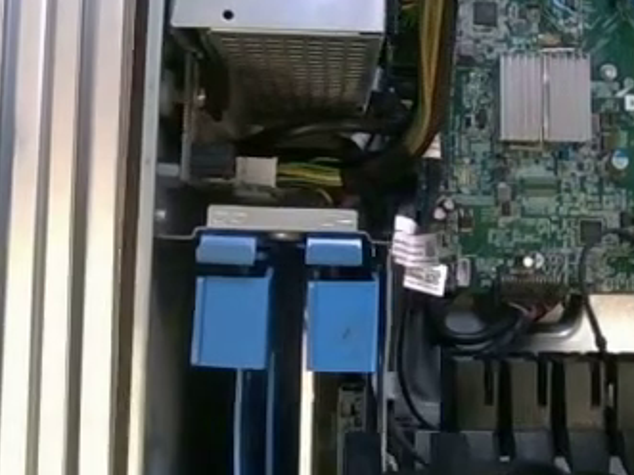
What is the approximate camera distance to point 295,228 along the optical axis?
22.2 centimetres

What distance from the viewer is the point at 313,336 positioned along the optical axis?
0.221 metres

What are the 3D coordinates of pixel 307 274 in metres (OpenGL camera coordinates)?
(-0.003, -0.011, -0.228)

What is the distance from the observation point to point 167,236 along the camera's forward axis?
8.76 inches

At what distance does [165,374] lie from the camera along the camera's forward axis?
9.29 inches

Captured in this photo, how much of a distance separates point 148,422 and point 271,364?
0.185 ft

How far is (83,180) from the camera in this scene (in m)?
0.385

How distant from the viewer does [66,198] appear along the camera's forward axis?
38.4 centimetres

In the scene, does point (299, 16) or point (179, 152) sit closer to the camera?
point (299, 16)

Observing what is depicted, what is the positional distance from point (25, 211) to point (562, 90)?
27.0cm

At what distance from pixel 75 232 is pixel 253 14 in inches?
8.23

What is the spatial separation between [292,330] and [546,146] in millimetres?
174

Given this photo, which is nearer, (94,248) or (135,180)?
(135,180)

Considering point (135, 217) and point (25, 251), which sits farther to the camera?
point (25, 251)

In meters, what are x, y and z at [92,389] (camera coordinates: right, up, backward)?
(-0.111, -0.075, -0.385)

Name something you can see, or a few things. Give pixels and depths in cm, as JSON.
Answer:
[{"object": "disk", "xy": [343, 326], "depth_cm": 22.1}]

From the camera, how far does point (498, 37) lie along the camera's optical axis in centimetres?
35.5

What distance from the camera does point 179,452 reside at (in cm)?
26.2
